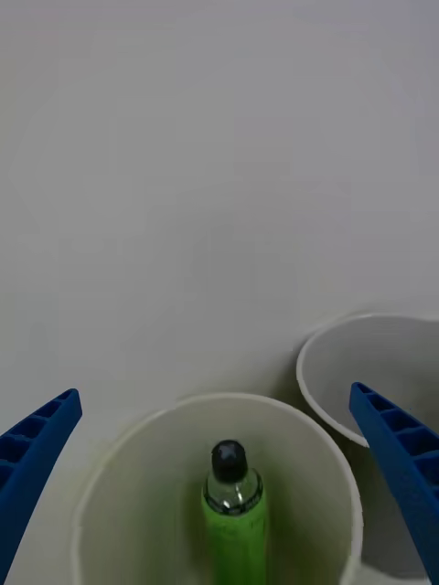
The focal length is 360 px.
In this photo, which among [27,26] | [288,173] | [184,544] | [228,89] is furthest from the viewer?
[184,544]

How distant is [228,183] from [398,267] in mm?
263

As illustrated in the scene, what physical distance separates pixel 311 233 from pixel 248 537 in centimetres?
28.1

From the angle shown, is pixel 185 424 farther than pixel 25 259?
Yes

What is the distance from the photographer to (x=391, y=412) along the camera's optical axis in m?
0.117

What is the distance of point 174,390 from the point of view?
0.348 metres

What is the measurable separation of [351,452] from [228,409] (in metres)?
0.118

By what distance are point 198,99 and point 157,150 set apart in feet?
0.184

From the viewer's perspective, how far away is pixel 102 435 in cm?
32.5

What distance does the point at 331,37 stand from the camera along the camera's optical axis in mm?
321

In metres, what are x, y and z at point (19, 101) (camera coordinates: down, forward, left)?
(-0.132, 0.244, 0.136)

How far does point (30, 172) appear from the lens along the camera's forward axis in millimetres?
251

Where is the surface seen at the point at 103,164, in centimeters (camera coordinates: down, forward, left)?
(-9.7, 26.8, 8.6)

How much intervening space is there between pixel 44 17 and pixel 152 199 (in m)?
0.137

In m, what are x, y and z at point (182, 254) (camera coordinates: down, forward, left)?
(-0.034, 0.306, 0.030)

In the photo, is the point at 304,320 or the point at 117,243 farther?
the point at 304,320

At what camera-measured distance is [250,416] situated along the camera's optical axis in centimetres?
35.0

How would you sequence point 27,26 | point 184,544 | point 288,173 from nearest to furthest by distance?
point 27,26 < point 288,173 < point 184,544

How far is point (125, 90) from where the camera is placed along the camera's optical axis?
0.267 metres

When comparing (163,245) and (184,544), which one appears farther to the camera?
(184,544)

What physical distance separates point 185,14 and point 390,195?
0.884 ft

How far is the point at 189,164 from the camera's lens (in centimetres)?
29.3

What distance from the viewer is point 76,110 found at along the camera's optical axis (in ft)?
0.841
